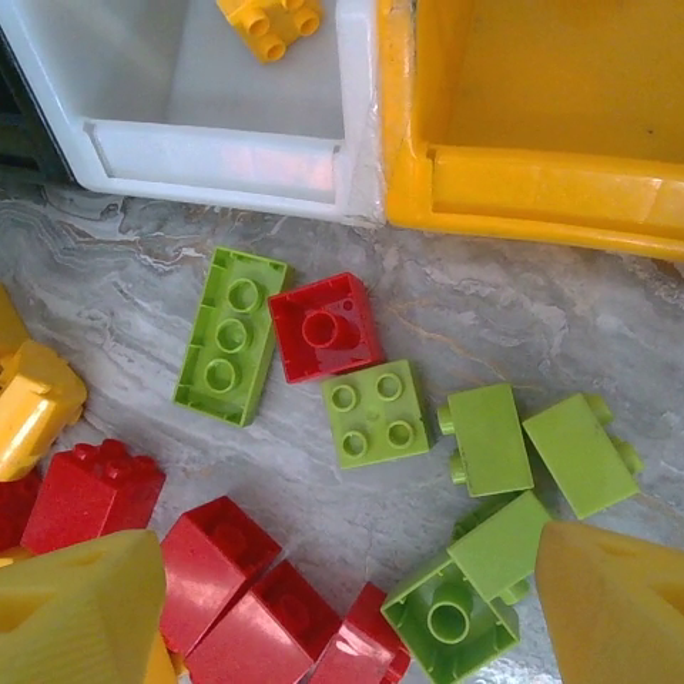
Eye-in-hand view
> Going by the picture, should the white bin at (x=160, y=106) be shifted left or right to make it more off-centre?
left
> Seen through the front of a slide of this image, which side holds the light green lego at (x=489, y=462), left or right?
right
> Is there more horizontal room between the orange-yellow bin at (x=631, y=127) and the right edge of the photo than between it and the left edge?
no
